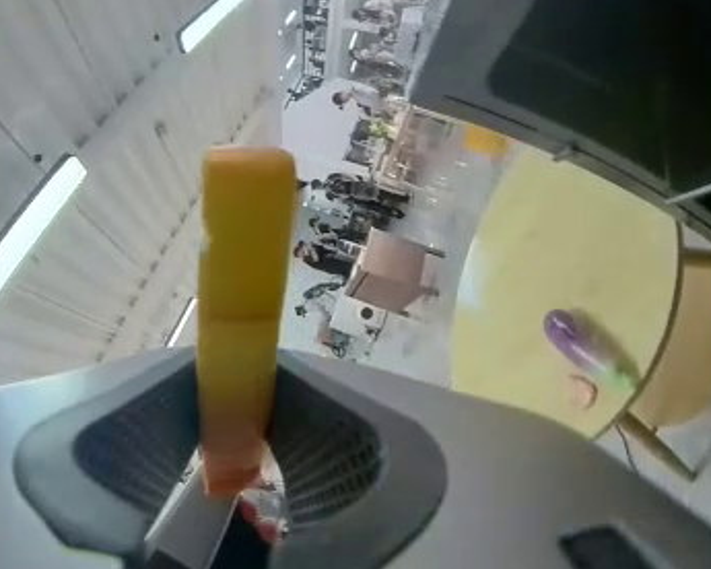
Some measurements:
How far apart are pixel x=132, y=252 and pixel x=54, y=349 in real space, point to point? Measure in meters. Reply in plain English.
Pixel x=132, y=252 and pixel x=54, y=349 are 1.191 m apart.
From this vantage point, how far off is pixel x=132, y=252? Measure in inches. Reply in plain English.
The distance between the lens and pixel x=132, y=252 is 99.3 in.
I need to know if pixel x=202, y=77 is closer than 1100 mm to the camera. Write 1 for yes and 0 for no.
0
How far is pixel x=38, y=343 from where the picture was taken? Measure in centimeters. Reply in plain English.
Measured from the camera, pixel x=38, y=343 is 166.5 cm away.
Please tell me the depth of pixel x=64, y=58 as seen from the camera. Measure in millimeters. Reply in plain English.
Measured from the camera, pixel x=64, y=58 is 927 mm away.
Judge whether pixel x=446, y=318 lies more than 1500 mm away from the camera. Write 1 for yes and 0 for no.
1
